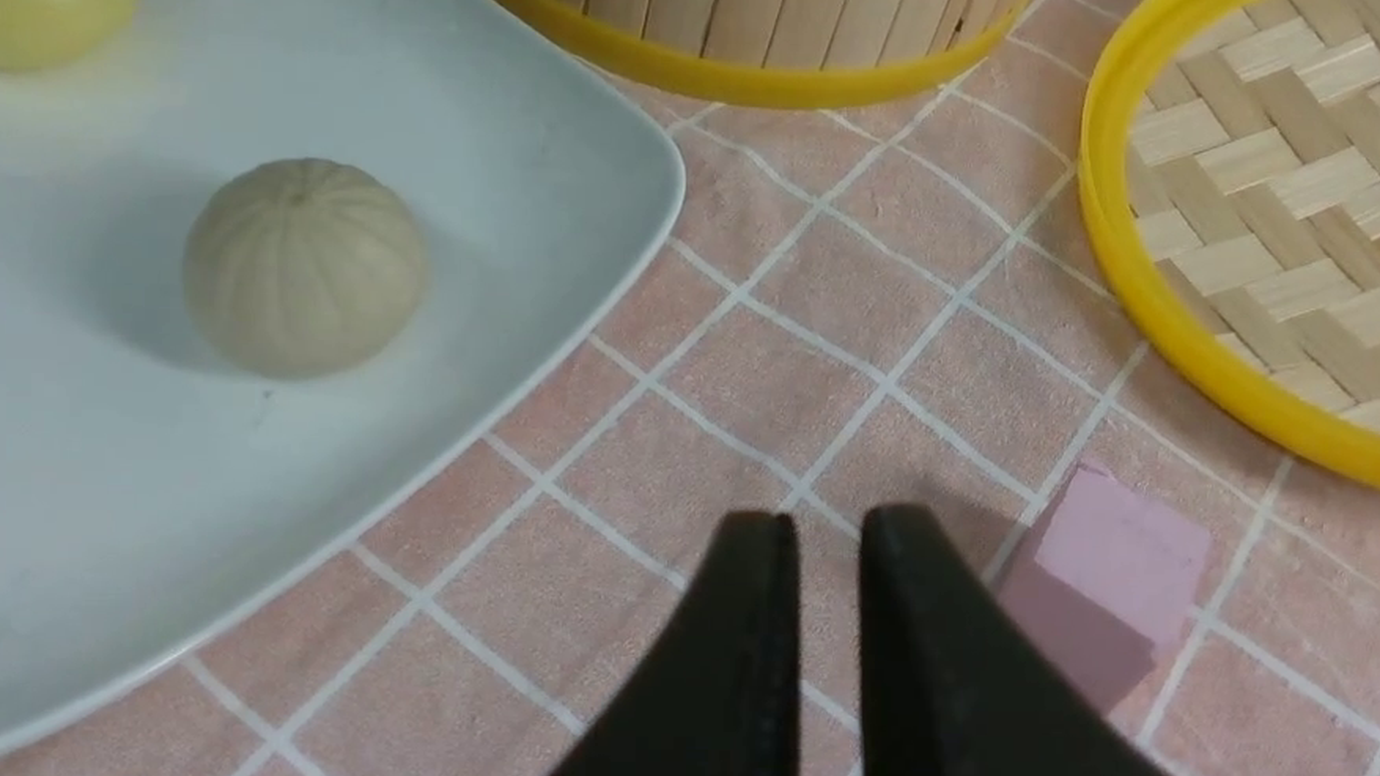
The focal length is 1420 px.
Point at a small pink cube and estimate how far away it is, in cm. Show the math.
Position in the image: (1103, 572)
Endpoints: (1029, 531), (1177, 639)
Apparent span = √((1177 − 1029)² + (639 − 531)²) = 183 px
Real span ≈ 3.8 cm
Depth = focal length × real span / apparent span = 1420 × 3.8 / 183 = 29.5 cm
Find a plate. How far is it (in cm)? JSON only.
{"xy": [33, 498], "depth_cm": 30.5}
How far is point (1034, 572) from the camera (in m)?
0.312
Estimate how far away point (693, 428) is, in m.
0.354
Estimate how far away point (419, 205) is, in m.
0.377
